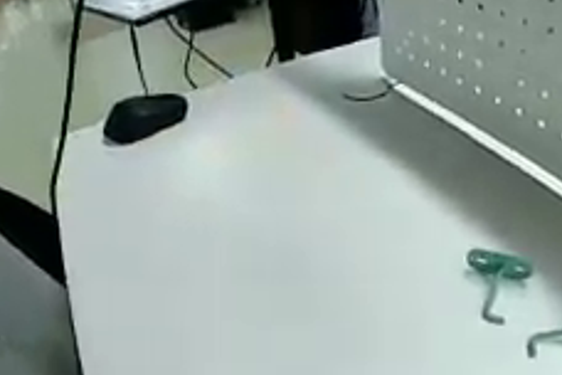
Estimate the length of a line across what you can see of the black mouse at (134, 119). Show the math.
Real span ≈ 9.8 cm
Edge pixels: (104, 129), (186, 102)
Span in the image = √((186 − 104)² + (129 − 102)²) = 86 px
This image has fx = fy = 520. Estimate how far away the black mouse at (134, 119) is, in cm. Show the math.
Distance = focal length × real span / span in the image = 520 × 9.8 / 86 = 59.3 cm
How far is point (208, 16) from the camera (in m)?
3.677
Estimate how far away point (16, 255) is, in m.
0.339
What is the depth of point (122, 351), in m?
0.308
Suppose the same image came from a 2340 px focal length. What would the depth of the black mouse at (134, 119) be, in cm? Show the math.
Distance = focal length × real span / span in the image = 2340 × 9.8 / 86 = 266.7 cm
